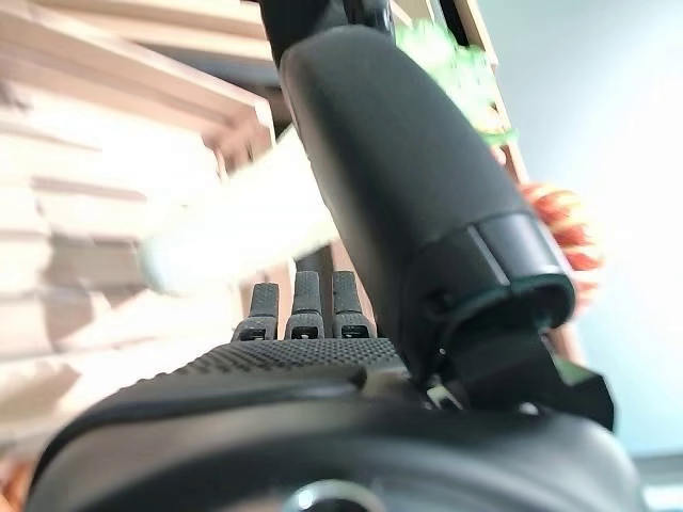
Input: Depth reading at the spot at pixel (506,366)? Tell me briefly.
Output: In camera coordinates, the spot at pixel (506,366) has a depth of 0.057m.
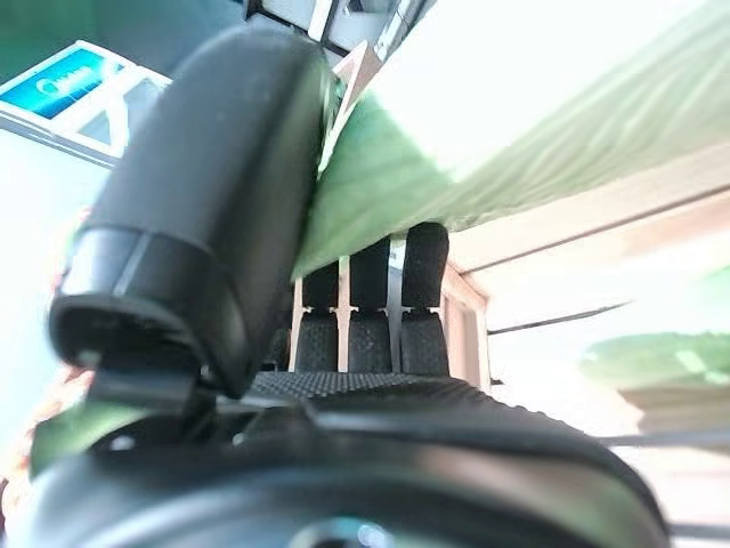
Input: Depth reading at the spot at pixel (426,267)? Tell me briefly.
Output: In camera coordinates, the spot at pixel (426,267) has a depth of 0.116m.
